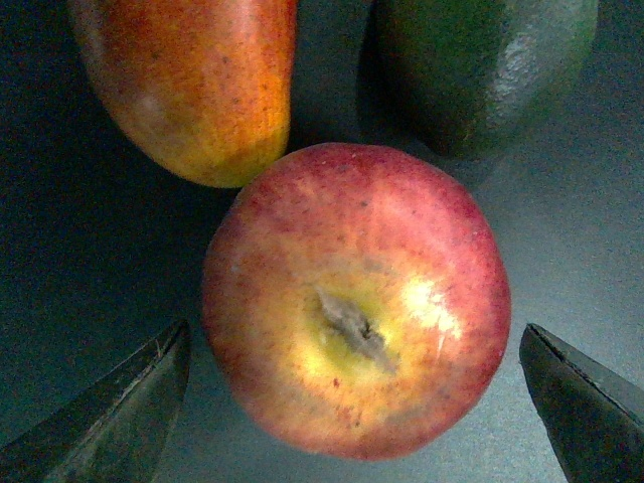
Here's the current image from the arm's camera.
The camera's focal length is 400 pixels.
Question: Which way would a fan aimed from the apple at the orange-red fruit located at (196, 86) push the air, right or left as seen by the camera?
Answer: Left

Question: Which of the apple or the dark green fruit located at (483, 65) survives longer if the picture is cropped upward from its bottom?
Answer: The dark green fruit

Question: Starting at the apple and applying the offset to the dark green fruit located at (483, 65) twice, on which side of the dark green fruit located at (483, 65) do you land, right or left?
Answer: Right

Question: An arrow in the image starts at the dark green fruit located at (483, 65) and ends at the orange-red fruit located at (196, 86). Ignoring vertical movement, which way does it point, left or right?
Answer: Left

